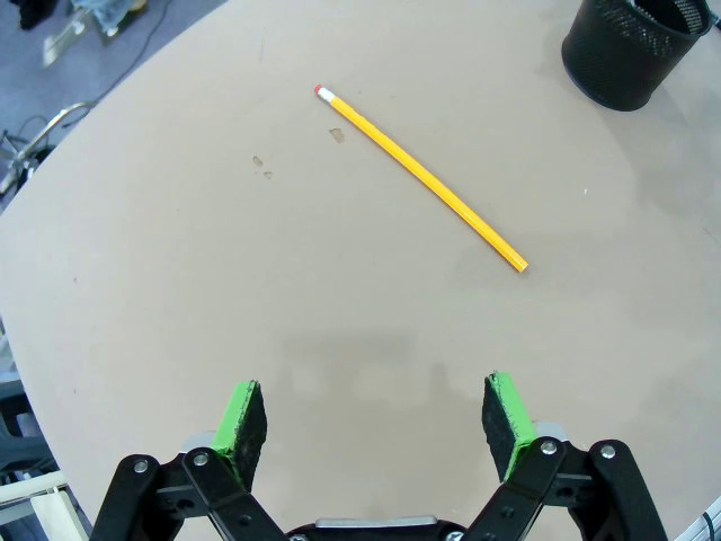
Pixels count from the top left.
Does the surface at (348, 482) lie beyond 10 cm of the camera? Yes
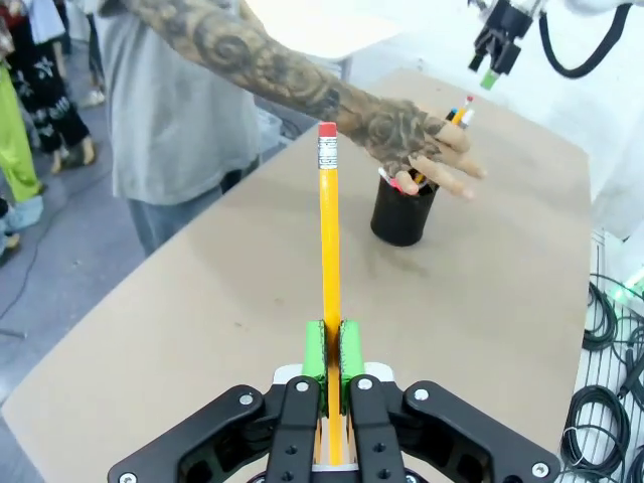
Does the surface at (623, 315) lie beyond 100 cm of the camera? No
